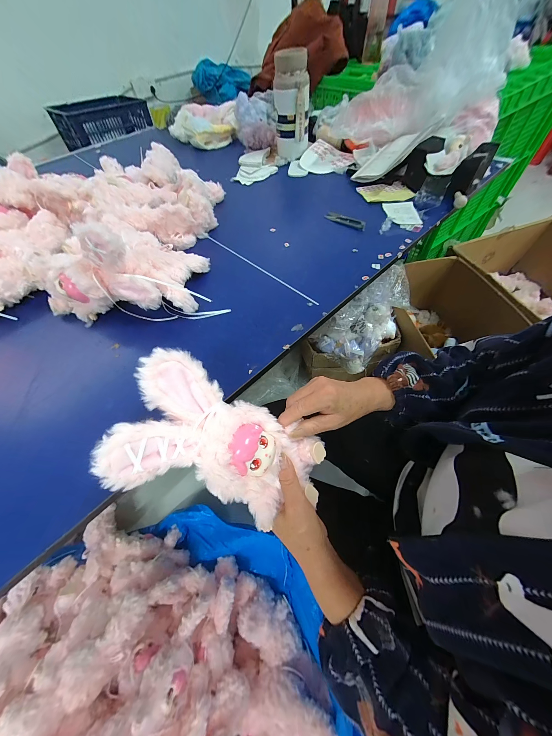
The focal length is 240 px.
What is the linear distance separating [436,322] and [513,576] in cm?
101.4

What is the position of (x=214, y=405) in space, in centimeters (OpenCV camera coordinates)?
(-6.6, 4.1, 25.6)

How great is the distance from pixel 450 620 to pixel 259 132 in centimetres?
106.0

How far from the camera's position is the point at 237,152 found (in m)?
0.85

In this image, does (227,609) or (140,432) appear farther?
(227,609)

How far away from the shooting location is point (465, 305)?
0.93m

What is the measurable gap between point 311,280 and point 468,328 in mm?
873

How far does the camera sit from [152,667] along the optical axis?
0.43m

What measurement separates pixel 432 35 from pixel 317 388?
110.0 centimetres

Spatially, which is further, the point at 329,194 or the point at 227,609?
the point at 329,194

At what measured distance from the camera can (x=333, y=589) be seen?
23.6cm

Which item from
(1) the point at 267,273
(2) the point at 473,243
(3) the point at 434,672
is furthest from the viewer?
(2) the point at 473,243

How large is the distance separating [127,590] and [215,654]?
249 mm

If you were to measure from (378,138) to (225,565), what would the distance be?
3.921 ft

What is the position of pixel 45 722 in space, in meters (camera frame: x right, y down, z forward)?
(-0.383, 0.587, 0.394)

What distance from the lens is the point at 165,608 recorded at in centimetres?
56.6

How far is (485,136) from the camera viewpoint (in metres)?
0.59

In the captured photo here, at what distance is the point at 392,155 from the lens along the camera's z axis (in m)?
0.61

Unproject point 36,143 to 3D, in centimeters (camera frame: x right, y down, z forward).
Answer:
(-141.1, -131.9, 139.8)

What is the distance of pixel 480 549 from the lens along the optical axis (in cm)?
17.5

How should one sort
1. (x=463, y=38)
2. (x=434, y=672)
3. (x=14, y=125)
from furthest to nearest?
(x=14, y=125), (x=463, y=38), (x=434, y=672)

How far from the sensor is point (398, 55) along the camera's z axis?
0.69 metres

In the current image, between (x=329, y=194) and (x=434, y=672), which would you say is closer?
(x=434, y=672)
